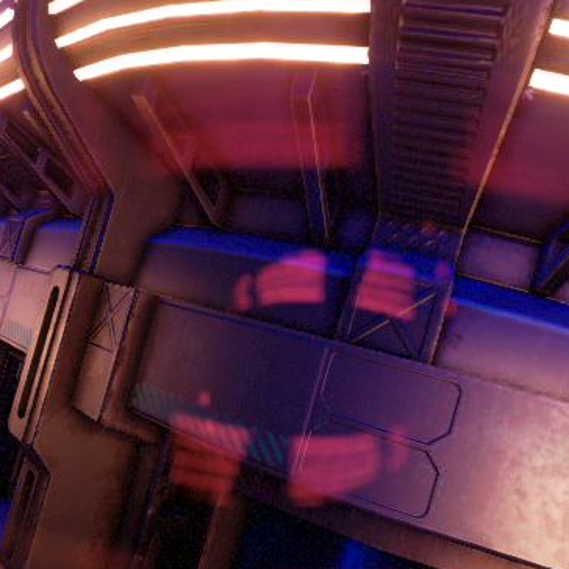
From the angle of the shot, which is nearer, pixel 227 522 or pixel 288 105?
pixel 288 105

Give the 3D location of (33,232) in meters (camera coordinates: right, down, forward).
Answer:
(-2.08, -0.40, 4.40)

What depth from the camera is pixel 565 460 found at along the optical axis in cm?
186

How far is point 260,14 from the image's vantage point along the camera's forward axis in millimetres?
2070

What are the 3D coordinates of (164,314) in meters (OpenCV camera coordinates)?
(-0.64, 0.18, 2.76)

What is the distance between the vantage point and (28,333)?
13.0 ft

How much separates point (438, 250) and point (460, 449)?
963mm

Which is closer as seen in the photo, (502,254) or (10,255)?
(502,254)

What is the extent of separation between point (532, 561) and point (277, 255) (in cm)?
182

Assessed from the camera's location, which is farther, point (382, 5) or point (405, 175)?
point (405, 175)

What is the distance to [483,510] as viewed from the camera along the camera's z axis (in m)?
1.88

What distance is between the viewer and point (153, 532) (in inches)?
105

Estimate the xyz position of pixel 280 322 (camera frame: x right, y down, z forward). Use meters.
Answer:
(-0.02, 0.21, 2.52)

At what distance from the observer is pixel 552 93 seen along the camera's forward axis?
1813 millimetres

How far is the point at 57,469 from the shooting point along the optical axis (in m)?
2.87

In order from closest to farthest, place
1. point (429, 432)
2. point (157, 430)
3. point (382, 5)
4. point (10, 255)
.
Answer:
point (382, 5) → point (429, 432) → point (157, 430) → point (10, 255)

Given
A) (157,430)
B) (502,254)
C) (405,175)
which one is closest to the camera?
(405,175)

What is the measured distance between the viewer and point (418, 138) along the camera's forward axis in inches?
81.3

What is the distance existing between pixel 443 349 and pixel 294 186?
3.92ft

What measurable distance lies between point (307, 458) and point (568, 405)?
3.61 feet

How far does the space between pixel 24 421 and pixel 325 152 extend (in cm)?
223

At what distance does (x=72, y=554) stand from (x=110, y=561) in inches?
10.9

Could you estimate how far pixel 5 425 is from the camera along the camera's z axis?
5650mm
